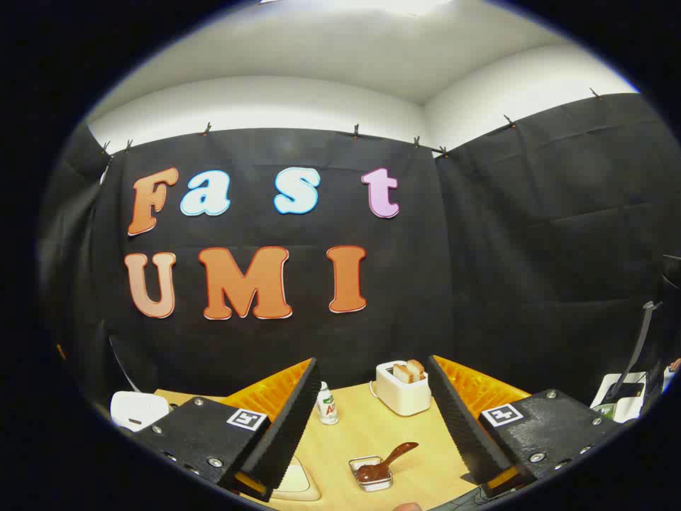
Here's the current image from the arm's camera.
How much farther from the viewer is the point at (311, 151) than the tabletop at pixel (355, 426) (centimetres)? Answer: 43.9 cm.
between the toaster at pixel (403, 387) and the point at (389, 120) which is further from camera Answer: The point at (389, 120).
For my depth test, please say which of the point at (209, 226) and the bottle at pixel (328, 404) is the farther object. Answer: The point at (209, 226).
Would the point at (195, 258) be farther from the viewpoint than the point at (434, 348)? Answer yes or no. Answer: No.
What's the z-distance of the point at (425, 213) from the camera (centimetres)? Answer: 111.0 cm.
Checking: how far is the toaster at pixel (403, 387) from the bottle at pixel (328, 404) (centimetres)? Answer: 23.3 cm.
